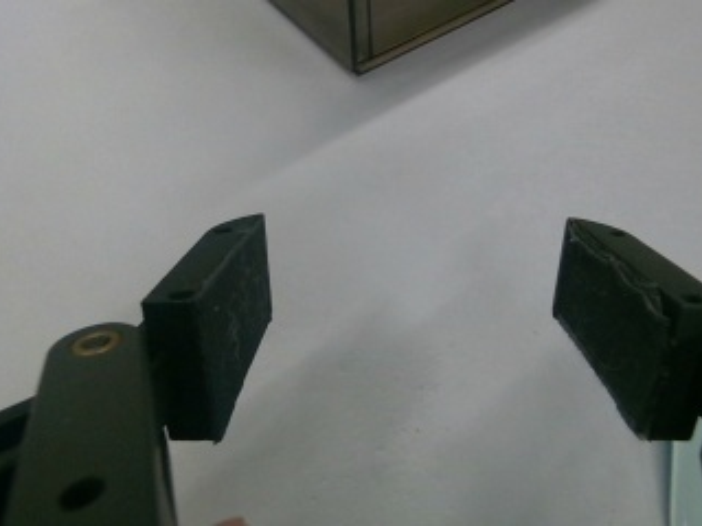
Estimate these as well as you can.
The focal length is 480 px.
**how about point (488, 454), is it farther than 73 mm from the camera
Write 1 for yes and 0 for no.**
1

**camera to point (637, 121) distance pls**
approximately 174 mm

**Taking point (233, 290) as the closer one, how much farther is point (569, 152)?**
approximately 79 mm

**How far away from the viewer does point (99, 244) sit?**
approximately 160 mm

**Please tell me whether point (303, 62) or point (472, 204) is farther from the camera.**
point (303, 62)

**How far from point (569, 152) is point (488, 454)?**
approximately 111 mm

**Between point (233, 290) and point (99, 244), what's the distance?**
approximately 93 mm

